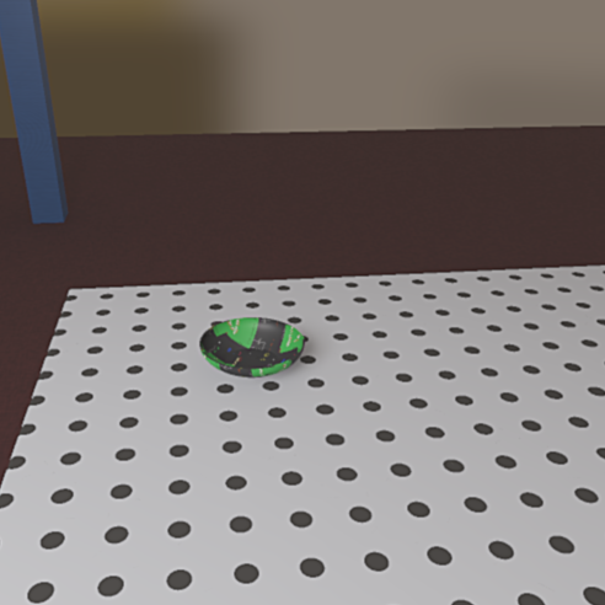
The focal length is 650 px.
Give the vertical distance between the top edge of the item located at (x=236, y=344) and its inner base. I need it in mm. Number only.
20
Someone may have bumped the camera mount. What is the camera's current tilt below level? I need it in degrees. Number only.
26
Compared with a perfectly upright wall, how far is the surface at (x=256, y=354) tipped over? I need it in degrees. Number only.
90
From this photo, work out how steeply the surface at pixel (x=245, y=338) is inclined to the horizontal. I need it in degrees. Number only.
34
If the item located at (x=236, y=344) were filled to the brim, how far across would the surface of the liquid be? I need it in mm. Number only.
88
